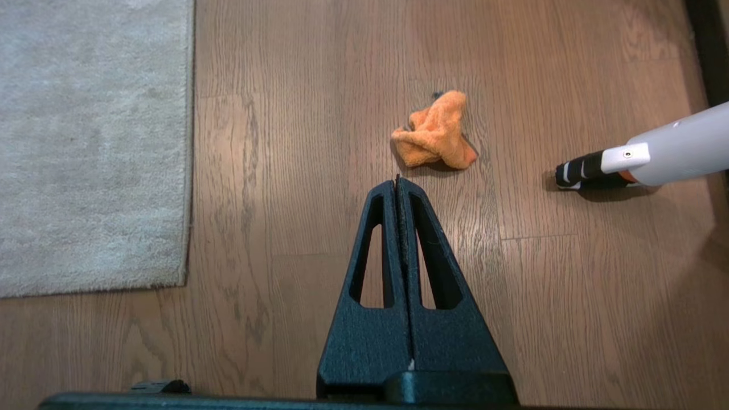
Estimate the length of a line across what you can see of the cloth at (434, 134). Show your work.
True size ~ 11.4 cm
Opposite edges: (392, 142), (462, 129)
Size in pixels = sqrt((462 - 392)**2 + (142 - 129)**2) = 71 px
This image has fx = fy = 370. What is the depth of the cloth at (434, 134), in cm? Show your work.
Distance from the camera = focal length * true size / size in pixels = 370 * 11.4 / 71 = 59.4 cm
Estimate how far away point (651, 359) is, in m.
0.552
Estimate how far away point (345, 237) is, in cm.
60.5
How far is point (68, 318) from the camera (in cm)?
60.8
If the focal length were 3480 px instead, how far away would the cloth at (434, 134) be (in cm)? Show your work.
Distance from the camera = focal length * true size / size in pixels = 3480 * 11.4 / 71 = 558.8 cm
